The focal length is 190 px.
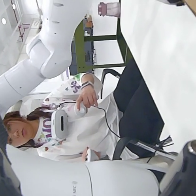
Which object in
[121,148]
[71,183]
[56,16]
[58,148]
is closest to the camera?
[56,16]

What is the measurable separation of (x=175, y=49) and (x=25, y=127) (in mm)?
826

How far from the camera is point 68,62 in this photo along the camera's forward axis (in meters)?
0.489

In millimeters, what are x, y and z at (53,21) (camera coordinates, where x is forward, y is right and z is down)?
(376, -91, -159)

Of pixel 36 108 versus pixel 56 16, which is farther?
pixel 36 108

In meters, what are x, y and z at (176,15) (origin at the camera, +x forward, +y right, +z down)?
(0.282, 0.123, -0.131)

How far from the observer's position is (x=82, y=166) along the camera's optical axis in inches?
19.42

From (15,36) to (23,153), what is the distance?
6.521 m

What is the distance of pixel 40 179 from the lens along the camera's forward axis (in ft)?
1.420

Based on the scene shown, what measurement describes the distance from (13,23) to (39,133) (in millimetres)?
6265

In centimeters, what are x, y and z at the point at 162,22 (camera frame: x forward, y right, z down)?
(33.2, 11.8, -14.1)

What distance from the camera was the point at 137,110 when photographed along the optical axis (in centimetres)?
79.8

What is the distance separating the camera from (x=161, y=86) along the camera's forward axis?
37.5 cm

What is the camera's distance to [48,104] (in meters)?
1.015

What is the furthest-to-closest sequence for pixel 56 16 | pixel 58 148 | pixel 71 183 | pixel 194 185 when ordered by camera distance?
pixel 58 148
pixel 71 183
pixel 56 16
pixel 194 185

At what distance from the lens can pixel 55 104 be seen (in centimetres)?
101.2

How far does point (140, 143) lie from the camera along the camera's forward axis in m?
0.837

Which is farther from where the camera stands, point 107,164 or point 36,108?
point 36,108

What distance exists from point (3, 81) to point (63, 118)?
48.1 cm

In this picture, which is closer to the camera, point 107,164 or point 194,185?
point 194,185

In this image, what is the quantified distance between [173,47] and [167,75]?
0.057 metres

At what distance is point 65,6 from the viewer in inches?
13.56

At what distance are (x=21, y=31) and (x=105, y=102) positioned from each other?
622.2cm
